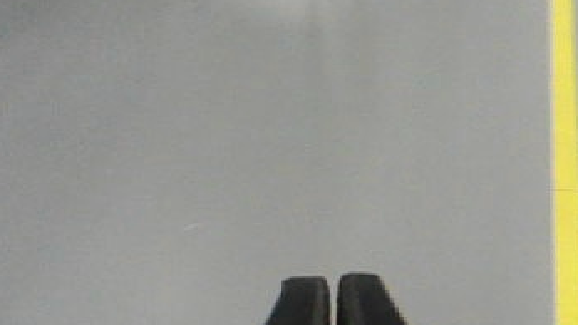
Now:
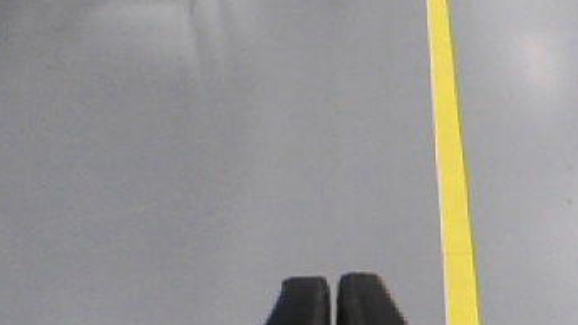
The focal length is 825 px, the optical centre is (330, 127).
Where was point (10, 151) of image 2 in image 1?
[161, 77]
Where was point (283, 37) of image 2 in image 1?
out of view
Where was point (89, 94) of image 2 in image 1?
[230, 35]
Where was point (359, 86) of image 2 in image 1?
[480, 43]
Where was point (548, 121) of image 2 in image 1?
out of view
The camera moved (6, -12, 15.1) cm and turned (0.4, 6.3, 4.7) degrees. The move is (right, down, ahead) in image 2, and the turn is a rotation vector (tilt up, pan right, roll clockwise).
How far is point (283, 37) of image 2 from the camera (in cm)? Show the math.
Match in image 1: out of view, so can't triangulate
Depth by eye: about 211.9 cm
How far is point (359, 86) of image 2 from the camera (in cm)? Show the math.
Match in image 1: (480, 43)
Lens distortion: small
Without the rotation = (480, 43) rotated by (-0.4, -6.3, -4.7) degrees = (381, 42)
Shift in y = 42 - 86 = -44 px
Pixels from centre = 42 - 127 = -85 px
Depth = (focal length * move down - pixels from centre * move ahead) / shift = (825 * (-12) - (-85) * 15.1) / (-44) = (-9900 - (-1283.5)) / (-44) = -8616.5 / (-44) = 195.8 cm
